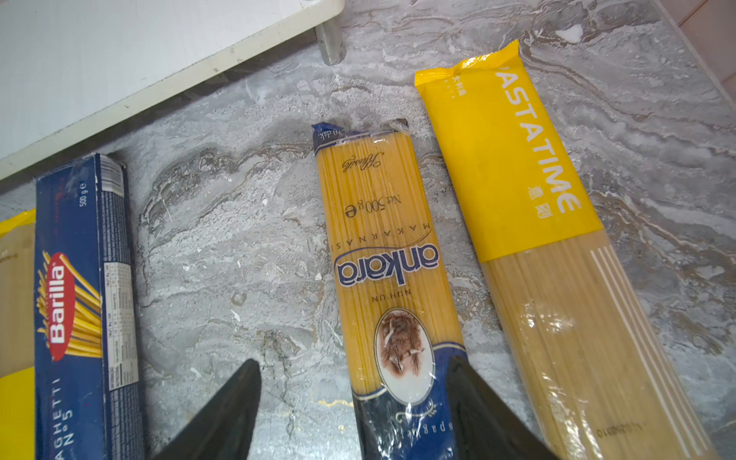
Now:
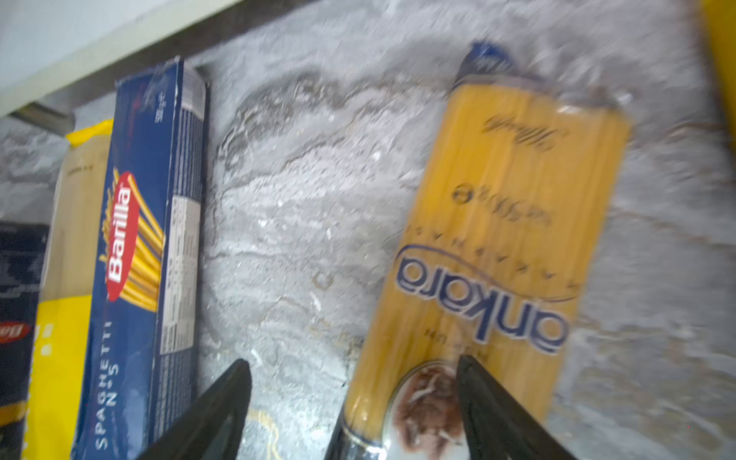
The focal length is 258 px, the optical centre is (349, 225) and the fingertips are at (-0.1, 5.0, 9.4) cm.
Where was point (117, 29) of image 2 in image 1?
[35, 142]
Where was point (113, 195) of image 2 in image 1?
[46, 274]
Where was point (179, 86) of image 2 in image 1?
[98, 174]
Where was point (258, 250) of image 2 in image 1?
[185, 289]
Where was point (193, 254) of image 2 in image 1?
[129, 306]
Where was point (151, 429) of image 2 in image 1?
[109, 451]
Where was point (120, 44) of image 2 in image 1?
[40, 152]
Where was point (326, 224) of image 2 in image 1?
[235, 257]
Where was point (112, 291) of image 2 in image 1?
[56, 352]
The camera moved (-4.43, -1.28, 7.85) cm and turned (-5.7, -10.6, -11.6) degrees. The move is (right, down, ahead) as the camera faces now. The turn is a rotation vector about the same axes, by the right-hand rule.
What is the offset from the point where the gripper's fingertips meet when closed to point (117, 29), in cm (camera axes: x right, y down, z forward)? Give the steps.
In image 1: (35, 142)
Lens distortion: small, but non-square pixels can throw off triangulation
Depth by eye: about 17.6 cm
Right of the camera: about -15.9 cm
Down from the camera: about -12.6 cm
From the fingertips = (right, down, depth) - fingertips = (-15.9, -12.6, 17.6) - (-0.1, 5.0, 9.4) = (-15.8, -17.6, 8.2) cm
Would the fingertips close on that exact spot? no
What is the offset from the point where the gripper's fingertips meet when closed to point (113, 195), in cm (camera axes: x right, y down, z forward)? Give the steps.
In image 1: (46, 274)
Lens distortion: small
Corrected for the turn = (46, 274) rotated by (5.7, 10.6, 11.6) degrees = (140, 195)
Parallax in x = 140 - 113 = 27 px
Pixels from centre = 140 - 349 = -209 px
Depth = (focal length * move right - pixels from centre * move ahead) / parallax = (258 * (-4.43) - (-209) * 7.85) / 27 = (-1142.94 - (-1640.65)) / 27 = 497.71 / 27 = 18.4 cm
Right of the camera: about -16.9 cm
Down from the camera: about -2.0 cm
From the fingertips = (right, down, depth) - fingertips = (-16.9, -2.0, 18.4) - (-0.1, 5.0, 9.4) = (-16.8, -7.0, 9.0) cm
Would the fingertips close on that exact spot? no
